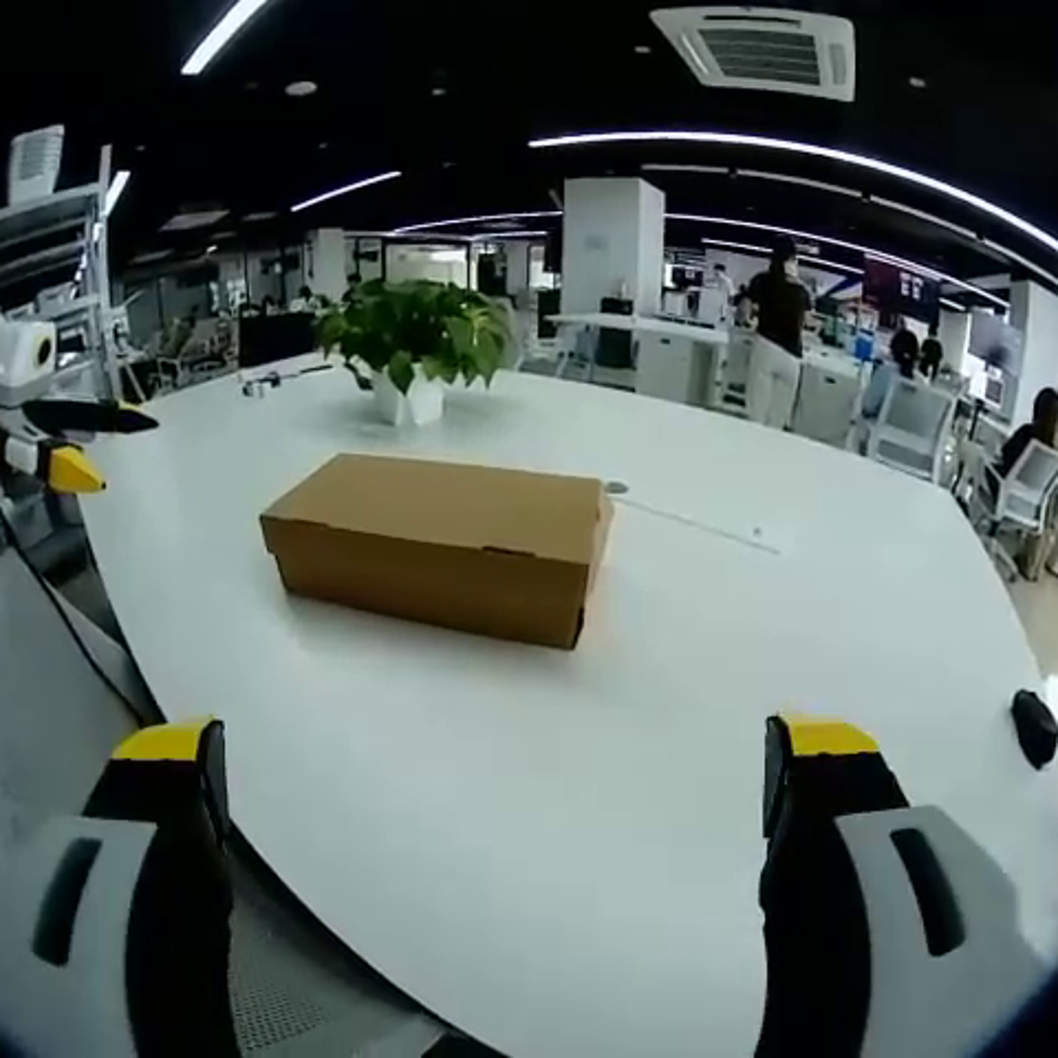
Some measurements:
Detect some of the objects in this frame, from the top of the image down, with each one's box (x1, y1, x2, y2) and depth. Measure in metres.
green potted plant: [315, 280, 511, 425], 0.775 m
white desk: [549, 313, 732, 406], 2.941 m
black monitor: [238, 313, 315, 368], 2.634 m
brown cardboard box: [260, 454, 613, 648], 0.343 m

